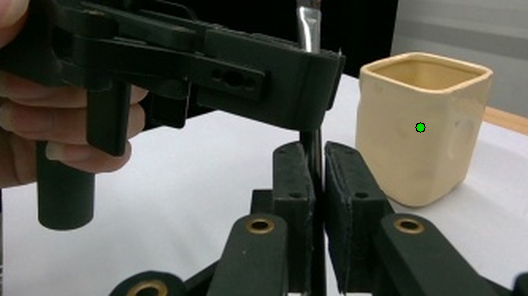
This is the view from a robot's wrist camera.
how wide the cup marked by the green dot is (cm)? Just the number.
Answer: 10.0
